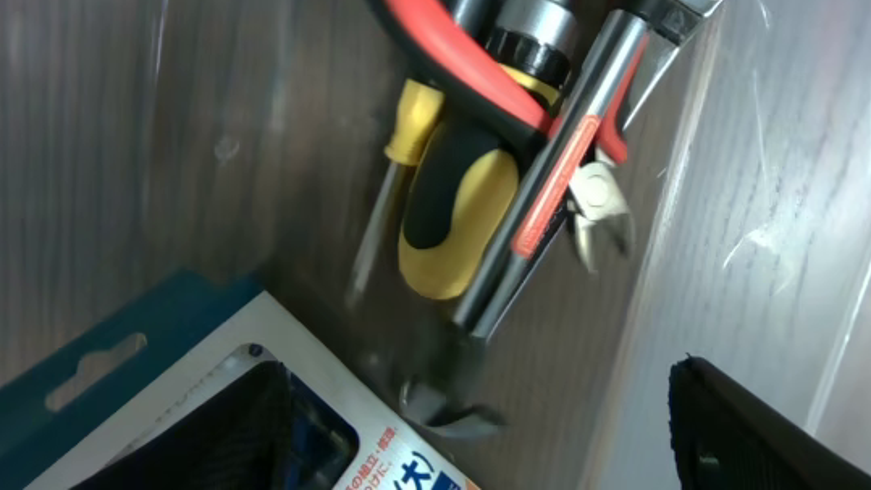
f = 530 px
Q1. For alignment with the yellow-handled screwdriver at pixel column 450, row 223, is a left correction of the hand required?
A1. Yes.

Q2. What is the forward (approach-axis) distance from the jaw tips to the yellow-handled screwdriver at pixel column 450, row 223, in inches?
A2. About 1.9 inches along the axis.

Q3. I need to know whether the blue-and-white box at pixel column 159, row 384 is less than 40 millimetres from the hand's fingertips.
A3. No.

